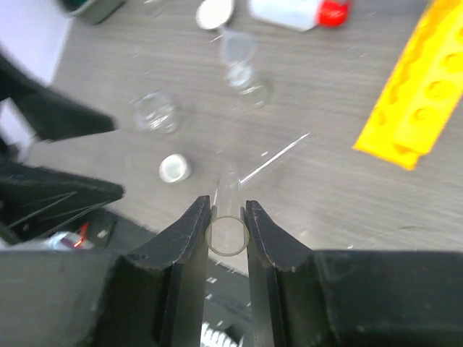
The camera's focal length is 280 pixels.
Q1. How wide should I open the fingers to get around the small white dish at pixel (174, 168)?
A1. About 53 mm.

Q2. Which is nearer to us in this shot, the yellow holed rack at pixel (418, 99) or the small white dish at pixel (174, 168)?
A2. The yellow holed rack.

